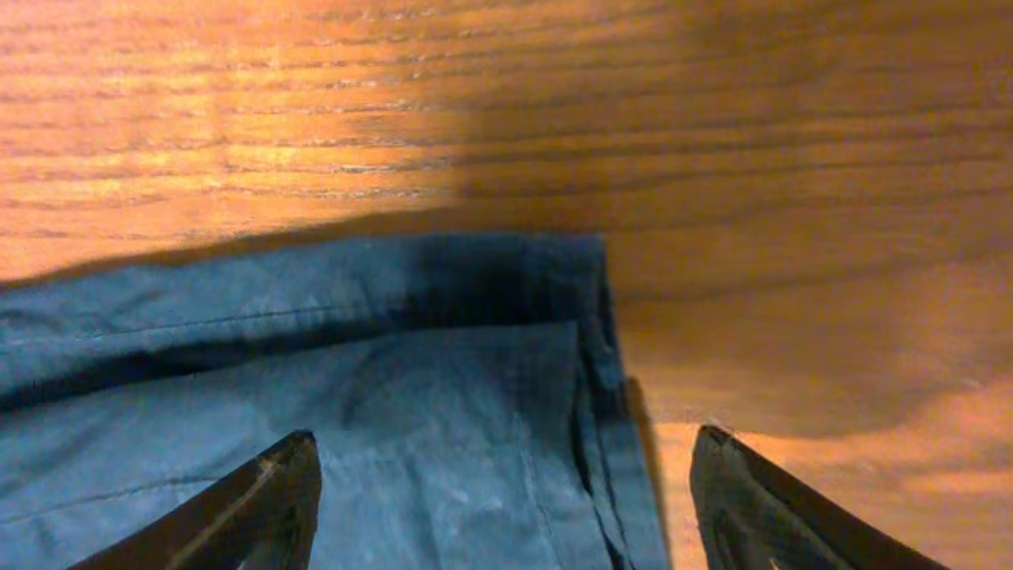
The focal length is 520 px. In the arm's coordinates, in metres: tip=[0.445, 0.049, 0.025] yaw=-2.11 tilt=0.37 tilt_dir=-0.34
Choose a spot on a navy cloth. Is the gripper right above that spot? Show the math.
Navy cloth: at (420, 347)
Going straight down, the gripper lands at: (511, 418)
Gap right in the picture ~ -0.023 m
Gap up in the picture ~ 0.017 m
Picture right, in the arm's axes = (cos(yaw), sin(yaw)) = (cos(-2.11), sin(-2.11)) = (-0.513, -0.858)
Picture up, in the arm's axes = (-sin(yaw), cos(yaw)) = (0.858, -0.513)
Move = gap right * picture right + gap up * picture up = -0.023 * (-0.513, -0.858) + 0.017 * (0.858, -0.513) = (0.026, 0.011) m
Goal = tip + move = (0.445, 0.049) + (0.026, 0.011) = (0.471, 0.060) m
Distance to move = sqrt(0.026**2 + 0.011**2) = 0.028 m
Lined up (within 0.02 m)? 0.028 >= 0.02, so no
